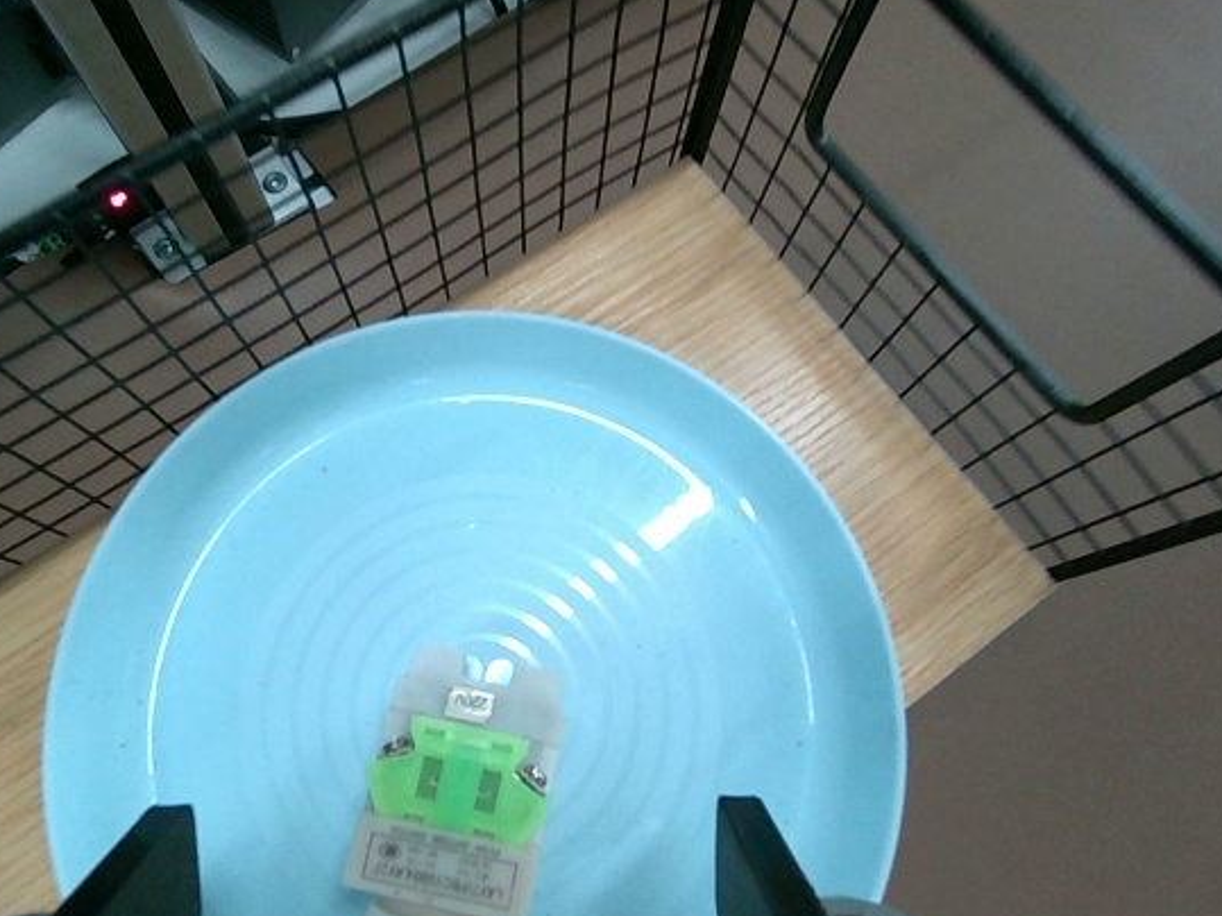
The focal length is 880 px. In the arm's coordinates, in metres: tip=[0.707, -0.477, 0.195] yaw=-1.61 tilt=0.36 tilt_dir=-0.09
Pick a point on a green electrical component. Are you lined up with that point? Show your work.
Green electrical component: pixel (461, 778)
Spot straight below the gripper: (463, 816)
Gap right in the image ≈ -0.001 m
Gap up in the image ≈ 0.007 m
Image right, in the arm's axes = (cos(yaw), sin(yaw)) = (cos(-1.61), sin(-1.61)) = (-0.039, -0.999)
Image up, in the arm's axes = (-sin(yaw), cos(yaw)) = (0.999, -0.039)
Move = gap right × image right + gap up × image up = -0.001 × (-0.039, -0.999) + 0.007 × (0.999, -0.039) = (0.007, 0.001) m
Target = tip + move = (0.707, -0.477) + (0.007, 0.001) = (0.714, -0.476) m
Distance to move = √(0.007² + 0.001²) = 0.007 m
Lined up (within 0.02 m)? 0.007 < 0.02, so yes
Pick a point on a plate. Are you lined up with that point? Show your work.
Plate: pixel (488, 484)
Spot straight below the gripper: (463, 816)
Gap right in the image ≈ 0.004 m
Gap up in the image ≈ 0.077 m
Image right, in the arm's axes = (cos(yaw), sin(yaw)) = (cos(-1.61), sin(-1.61)) = (-0.039, -0.999)
Image up, in the arm's axes = (-sin(yaw), cos(yaw)) = (0.999, -0.039)
Move = gap right × image right + gap up × image up = 0.004 × (-0.039, -0.999) + 0.077 × (0.999, -0.039) = (0.077, -0.007) m
Target = tip + move = (0.707, -0.477) + (0.077, -0.007) = (0.784, -0.484) m
Distance to move = √(0.077² + (-0.007)²) = 0.077 m
Lined up (within 0.02 m)? 0.077 ≥ 0.02, so no
